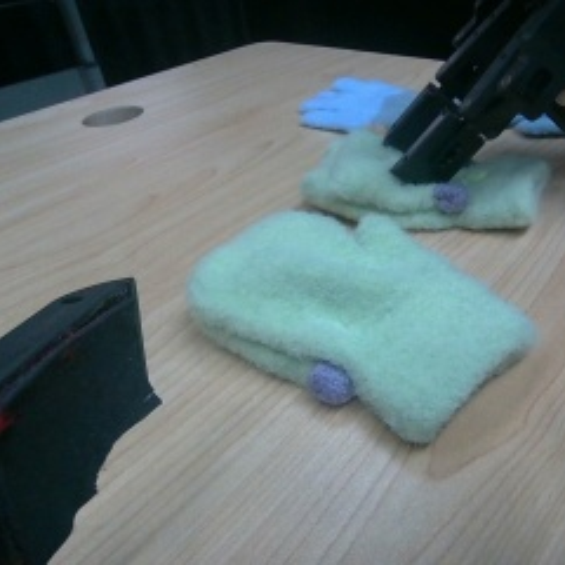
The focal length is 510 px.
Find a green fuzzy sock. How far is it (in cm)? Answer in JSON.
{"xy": [347, 311], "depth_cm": 17.1}
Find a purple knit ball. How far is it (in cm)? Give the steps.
Pixel: (330, 382)
Endpoints: (313, 367), (348, 402)
Apparent size = √((348 − 313)² + (402 − 367)²) = 49 px
True size ≈ 1.5 cm
Distance from the camera = focal length × true size / apparent size = 510 × 1.5 / 49 = 15.6 cm
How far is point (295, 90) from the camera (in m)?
0.44
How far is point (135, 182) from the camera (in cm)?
31.4
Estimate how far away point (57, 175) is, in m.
0.33
